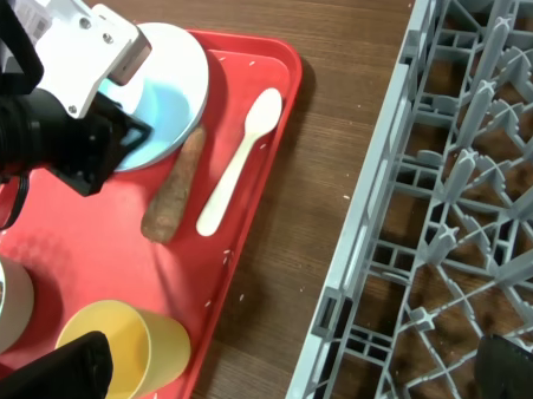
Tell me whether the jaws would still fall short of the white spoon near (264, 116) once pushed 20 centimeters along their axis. yep
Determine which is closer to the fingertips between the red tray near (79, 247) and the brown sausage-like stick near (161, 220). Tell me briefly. That would be the brown sausage-like stick.
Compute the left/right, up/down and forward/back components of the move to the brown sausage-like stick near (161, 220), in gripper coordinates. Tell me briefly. Go 12.0 centimeters left, 7.9 centimeters down and 23.8 centimeters forward.
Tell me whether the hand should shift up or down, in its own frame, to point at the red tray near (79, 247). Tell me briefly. You'd move down.
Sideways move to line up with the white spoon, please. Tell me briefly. It comes to 3.1 centimeters left.
